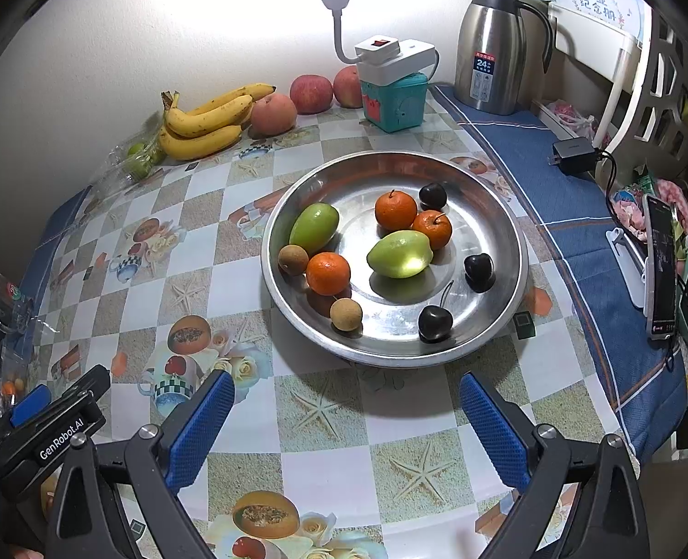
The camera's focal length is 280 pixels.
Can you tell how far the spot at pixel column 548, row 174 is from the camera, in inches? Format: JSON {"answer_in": 12.0}
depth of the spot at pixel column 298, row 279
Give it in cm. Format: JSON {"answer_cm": 24.6}
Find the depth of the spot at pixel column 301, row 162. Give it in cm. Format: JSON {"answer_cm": 34.5}
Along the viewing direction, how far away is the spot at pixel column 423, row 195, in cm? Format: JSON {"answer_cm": 27.2}
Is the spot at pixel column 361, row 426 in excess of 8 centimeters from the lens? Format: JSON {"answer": true}
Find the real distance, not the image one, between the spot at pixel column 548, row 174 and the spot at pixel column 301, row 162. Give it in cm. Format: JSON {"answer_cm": 35.1}
